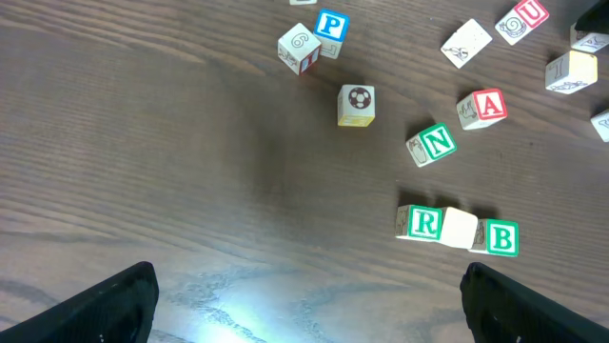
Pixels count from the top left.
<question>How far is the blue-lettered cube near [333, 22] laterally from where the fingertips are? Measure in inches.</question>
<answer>right 1.0 in</answer>
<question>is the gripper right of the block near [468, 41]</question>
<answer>no</answer>
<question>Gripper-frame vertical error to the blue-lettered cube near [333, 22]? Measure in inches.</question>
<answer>up 2.8 in</answer>
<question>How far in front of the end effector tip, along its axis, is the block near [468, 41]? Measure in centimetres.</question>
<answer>26.2 cm</answer>
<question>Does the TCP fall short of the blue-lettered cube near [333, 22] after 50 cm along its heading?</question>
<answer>no</answer>
